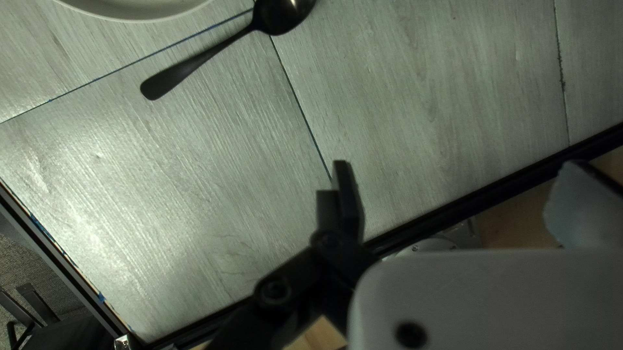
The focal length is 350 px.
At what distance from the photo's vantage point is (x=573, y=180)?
136mm

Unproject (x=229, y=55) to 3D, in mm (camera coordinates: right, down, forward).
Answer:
(-77, -117, 350)

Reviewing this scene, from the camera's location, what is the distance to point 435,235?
47.0 centimetres

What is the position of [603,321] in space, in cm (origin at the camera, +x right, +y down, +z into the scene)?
(5.7, 2.9, 6.7)

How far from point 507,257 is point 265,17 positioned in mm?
314

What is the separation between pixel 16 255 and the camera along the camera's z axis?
1.26 metres

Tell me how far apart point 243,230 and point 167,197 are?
3.73 inches

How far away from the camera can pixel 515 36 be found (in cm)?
39.6

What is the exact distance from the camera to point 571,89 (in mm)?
433

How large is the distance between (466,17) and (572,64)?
6.22 inches

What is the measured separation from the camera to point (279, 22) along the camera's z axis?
33.9 cm

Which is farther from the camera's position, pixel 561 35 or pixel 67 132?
pixel 561 35

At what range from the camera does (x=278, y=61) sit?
36.0 centimetres

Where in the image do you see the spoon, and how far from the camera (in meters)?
(188, 70), 0.346 meters

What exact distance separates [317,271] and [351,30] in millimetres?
316

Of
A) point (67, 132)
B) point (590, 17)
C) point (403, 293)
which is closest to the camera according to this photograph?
point (403, 293)

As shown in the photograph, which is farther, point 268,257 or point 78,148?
point 268,257

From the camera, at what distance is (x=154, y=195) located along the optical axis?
0.39 meters
